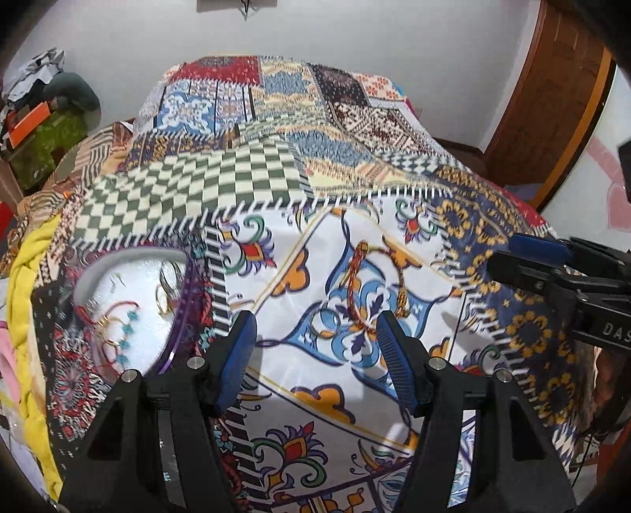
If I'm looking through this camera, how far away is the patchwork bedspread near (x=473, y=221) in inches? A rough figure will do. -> 8
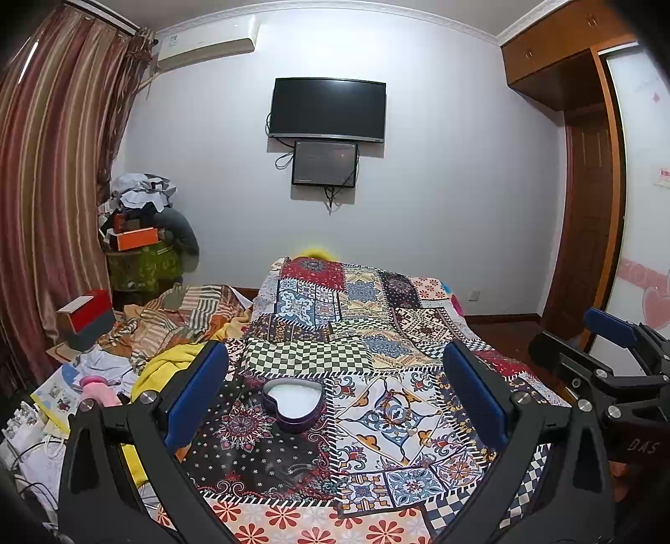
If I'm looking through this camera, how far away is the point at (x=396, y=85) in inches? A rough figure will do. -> 55
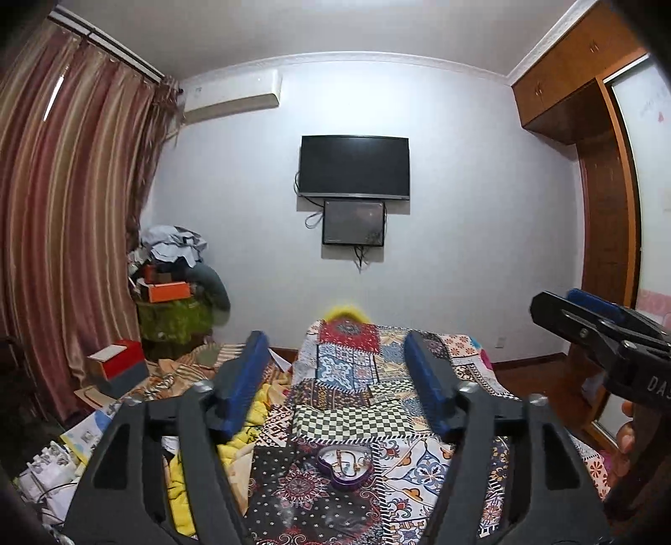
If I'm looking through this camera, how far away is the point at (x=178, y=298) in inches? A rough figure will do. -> 54
